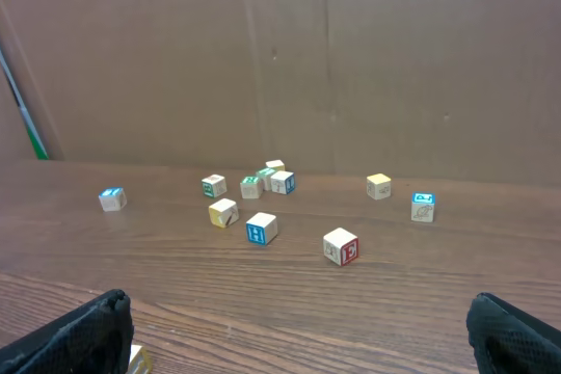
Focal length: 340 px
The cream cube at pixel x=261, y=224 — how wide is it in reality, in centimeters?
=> 4.2 centimeters.
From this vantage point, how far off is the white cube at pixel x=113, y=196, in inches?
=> 22.6 inches.
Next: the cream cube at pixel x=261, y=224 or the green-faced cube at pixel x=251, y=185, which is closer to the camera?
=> The cream cube.
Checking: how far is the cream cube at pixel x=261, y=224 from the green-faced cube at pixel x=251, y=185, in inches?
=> 5.6 inches.
